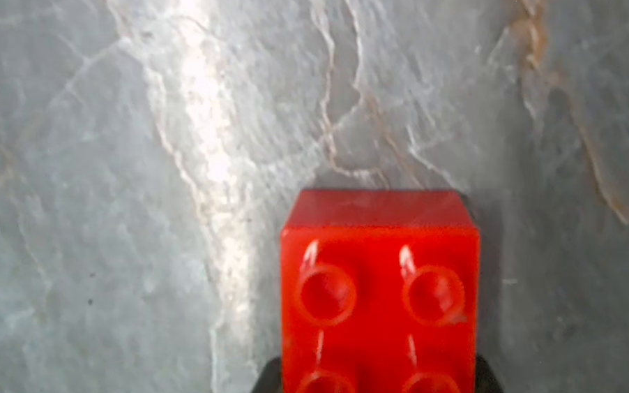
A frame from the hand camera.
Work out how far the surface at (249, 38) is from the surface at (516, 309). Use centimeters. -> 7.3
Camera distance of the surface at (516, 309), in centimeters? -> 9.6
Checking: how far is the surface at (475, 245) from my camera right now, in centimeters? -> 7.4
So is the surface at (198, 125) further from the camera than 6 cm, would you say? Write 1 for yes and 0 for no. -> 1
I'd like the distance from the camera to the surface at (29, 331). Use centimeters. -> 11.2
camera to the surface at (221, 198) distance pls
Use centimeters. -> 9.7
